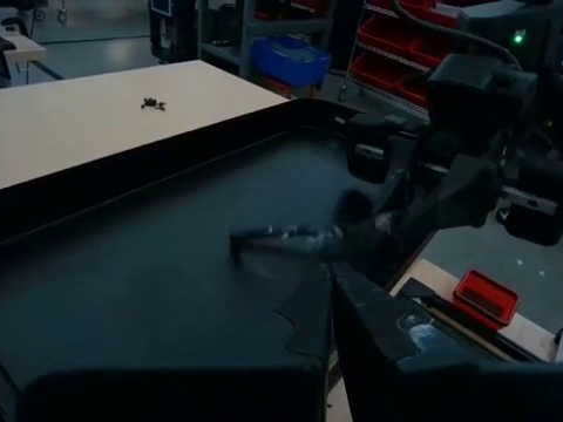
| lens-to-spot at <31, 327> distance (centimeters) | 21 |
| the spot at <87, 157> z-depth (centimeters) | 109 |
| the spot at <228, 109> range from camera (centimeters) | 152 |
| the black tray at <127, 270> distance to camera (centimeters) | 26 |
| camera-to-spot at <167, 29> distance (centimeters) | 360 |
